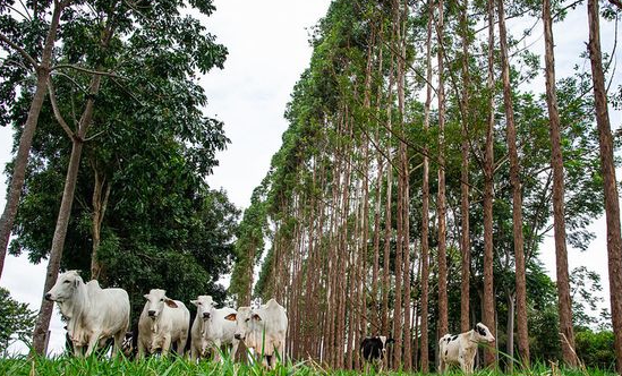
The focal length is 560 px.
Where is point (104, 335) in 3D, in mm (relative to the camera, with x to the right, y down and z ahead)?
(-3324, 2383, 9003)

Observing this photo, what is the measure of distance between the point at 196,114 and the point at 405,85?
544 inches

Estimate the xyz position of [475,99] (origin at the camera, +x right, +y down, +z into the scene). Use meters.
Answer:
(3.80, -2.06, 12.97)

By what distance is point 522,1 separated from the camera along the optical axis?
16.6 meters

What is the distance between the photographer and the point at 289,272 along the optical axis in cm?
4628

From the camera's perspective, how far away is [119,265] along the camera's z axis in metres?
16.4

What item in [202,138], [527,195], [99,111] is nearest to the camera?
[202,138]

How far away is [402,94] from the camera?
66.8 feet

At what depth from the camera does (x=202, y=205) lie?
2120cm

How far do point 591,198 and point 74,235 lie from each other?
2158 centimetres

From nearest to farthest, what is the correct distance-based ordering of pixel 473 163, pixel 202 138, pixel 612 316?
pixel 612 316
pixel 202 138
pixel 473 163

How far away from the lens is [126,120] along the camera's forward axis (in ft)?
39.9

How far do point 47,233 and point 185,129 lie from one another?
8674mm

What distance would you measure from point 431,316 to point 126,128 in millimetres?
27253

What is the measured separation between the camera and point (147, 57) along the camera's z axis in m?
12.2

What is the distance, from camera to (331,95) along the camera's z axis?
2907cm

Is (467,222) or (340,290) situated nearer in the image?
(467,222)

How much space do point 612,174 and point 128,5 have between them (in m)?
9.69

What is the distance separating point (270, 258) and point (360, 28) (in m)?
32.3

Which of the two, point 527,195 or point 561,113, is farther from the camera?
point 527,195

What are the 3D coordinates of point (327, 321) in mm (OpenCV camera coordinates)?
(905, 7118, 30051)

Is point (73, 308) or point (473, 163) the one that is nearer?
point (73, 308)

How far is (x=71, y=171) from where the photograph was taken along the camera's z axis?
12485 mm
